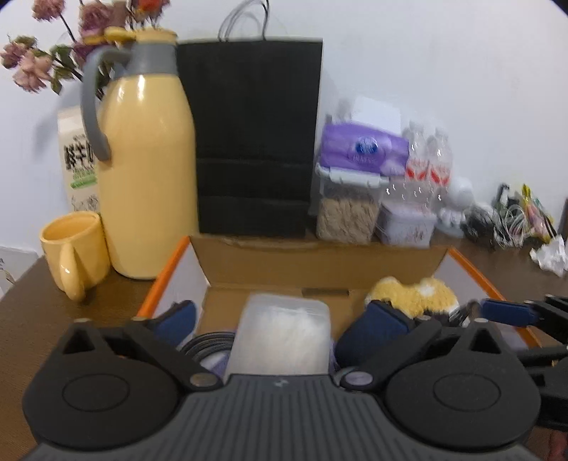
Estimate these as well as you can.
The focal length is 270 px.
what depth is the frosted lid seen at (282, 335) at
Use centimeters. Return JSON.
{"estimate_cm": 16.8}

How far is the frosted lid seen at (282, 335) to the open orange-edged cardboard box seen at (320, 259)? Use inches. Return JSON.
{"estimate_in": 5.5}

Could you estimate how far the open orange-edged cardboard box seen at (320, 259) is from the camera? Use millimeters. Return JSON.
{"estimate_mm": 294}

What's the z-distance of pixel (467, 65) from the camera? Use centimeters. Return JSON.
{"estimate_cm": 40.0}

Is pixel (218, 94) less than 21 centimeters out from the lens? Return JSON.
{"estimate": false}

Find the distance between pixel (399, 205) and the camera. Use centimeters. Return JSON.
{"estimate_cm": 46.4}

